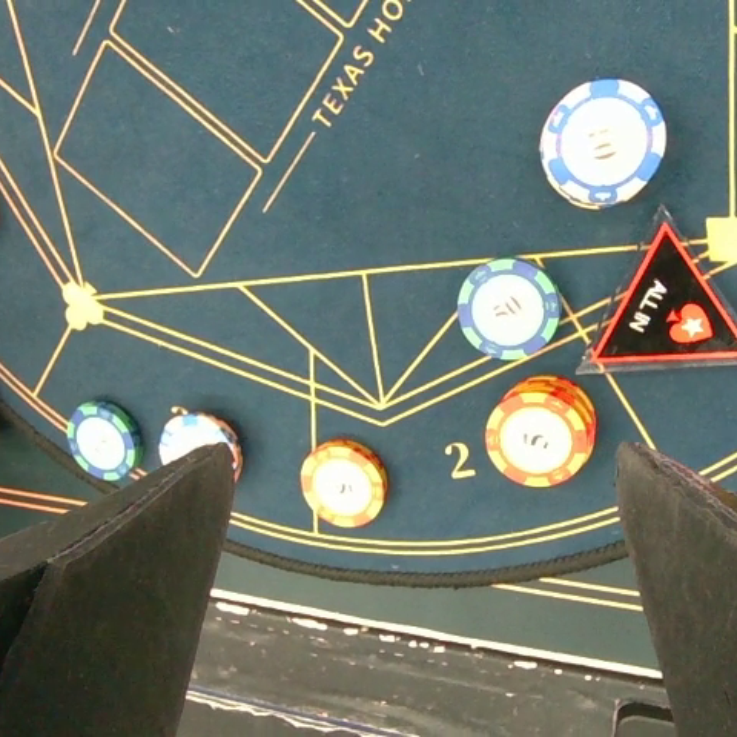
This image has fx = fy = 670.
please estimate depth for the chips seen at 541,432
In cm, please. -> 26.2
How far left or right should I steer the arm to line up with the chips seen at 541,432, in cm? Positive means right. -> +4.7
